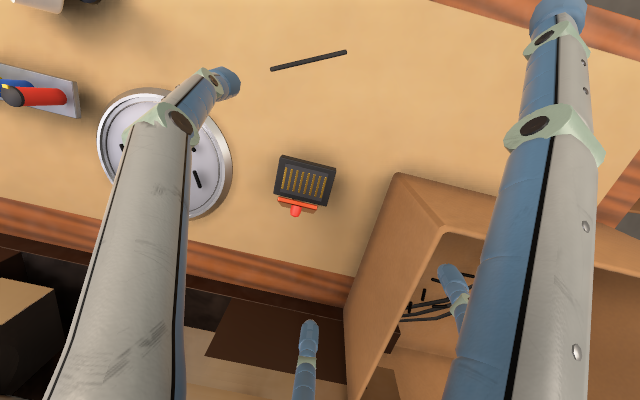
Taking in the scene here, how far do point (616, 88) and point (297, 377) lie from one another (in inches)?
24.62

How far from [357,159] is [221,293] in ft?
1.384

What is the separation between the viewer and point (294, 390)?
14.9 cm

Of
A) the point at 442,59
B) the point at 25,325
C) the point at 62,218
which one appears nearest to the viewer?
the point at 442,59

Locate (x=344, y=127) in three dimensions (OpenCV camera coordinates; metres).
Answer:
(0.044, -0.130, 0.443)

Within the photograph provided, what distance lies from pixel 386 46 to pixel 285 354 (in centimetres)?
56.7

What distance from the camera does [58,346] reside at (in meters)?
0.518

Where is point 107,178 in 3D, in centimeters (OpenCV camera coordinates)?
(-42.8, -4.3, 50.0)

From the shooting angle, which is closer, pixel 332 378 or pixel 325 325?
pixel 332 378

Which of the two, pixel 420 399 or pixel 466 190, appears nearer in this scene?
pixel 466 190

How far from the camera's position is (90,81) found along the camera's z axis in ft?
1.417

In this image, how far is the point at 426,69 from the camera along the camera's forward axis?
1.323ft

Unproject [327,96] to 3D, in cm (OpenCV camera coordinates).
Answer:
(1.3, -17.7, 42.5)

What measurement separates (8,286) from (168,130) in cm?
69.2

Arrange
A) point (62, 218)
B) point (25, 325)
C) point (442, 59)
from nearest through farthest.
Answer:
1. point (442, 59)
2. point (25, 325)
3. point (62, 218)

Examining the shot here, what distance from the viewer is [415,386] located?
54.8 cm

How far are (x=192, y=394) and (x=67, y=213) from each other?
476 mm

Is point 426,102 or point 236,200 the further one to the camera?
point 236,200

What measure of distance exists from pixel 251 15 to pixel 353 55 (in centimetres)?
17.0

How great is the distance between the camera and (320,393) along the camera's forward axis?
1.384 feet

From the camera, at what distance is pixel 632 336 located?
41.3 cm

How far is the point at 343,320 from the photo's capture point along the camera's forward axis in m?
0.574

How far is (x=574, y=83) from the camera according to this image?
0.061m
